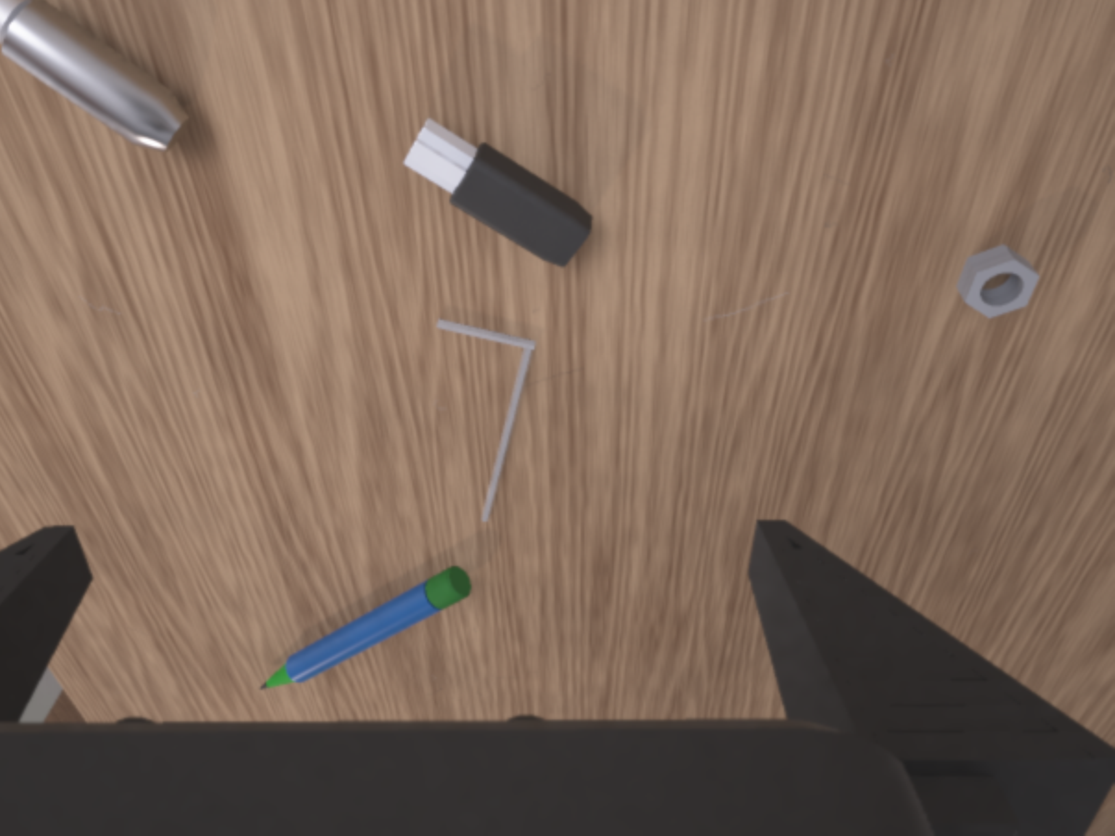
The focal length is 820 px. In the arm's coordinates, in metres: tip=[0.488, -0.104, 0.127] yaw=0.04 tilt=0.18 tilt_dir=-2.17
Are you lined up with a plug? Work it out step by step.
Plug: pixel (502, 195)
Spot straight below the gripper: (510, 202)
Error right in the image ≈ -0.003 m
Error up in the image ≈ 0.002 m
Image right, in the arm's axes = (cos(yaw), sin(yaw)) = (cos(0.04), sin(0.04)) = (0.999, 0.040)
Image up, in the arm's axes = (-sin(yaw), cos(yaw)) = (-0.040, 0.999)
Move = error right × image right + error up × image up = -0.003 × (0.999, 0.040) + 0.002 × (-0.040, 0.999) = (-0.003, 0.002) m
Goal = tip + move = (0.488, -0.104) + (-0.003, 0.002) = (0.485, -0.102) m
Distance to move = √((-0.003)² + 0.002²) = 0.004 m
Lined up (within 0.02 m)? 0.004 < 0.02, so yes
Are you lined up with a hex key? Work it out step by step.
Hex key: pixel (514, 398)
Spot straight below the gripper: (510, 202)
Error right in the image ≈ -0.002 m
Error up in the image ≈ -0.075 m
Image right, in the arm's axes = (cos(yaw), sin(yaw)) = (cos(0.04), sin(0.04)) = (0.999, 0.040)
Image up, in the arm's axes = (-sin(yaw), cos(yaw)) = (-0.040, 0.999)
Move = error right × image right + error up × image up = -0.002 × (0.999, 0.040) + (-0.075) × (-0.040, 0.999) = (0.001, -0.075) m
Goal = tip + move = (0.488, -0.104) + (0.001, -0.075) = (0.489, -0.179) m
Distance to move = √(0.001² + (-0.075)²) = 0.075 m
Lined up (within 0.02 m)? 0.075 ≥ 0.02, so no
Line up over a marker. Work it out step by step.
Marker: pixel (374, 626)
Spot straight below the gripper: (510, 202)
Error right in the image ≈ -0.064 m
Error up in the image ≈ -0.196 m
Image right, in the arm's axes = (cos(yaw), sin(yaw)) = (cos(0.04), sin(0.04)) = (0.999, 0.040)
Image up, in the arm's axes = (-sin(yaw), cos(yaw)) = (-0.040, 0.999)
Move = error right × image right + error up × image up = -0.064 × (0.999, 0.040) + (-0.196) × (-0.040, 0.999) = (-0.056, -0.198) m
Goal = tip + move = (0.488, -0.104) + (-0.056, -0.198) = (0.432, -0.302) m
Distance to move = √((-0.056)² + (-0.198)²) = 0.206 m
Already lined up (within 0.02 m)? 0.206 ≥ 0.02, so no
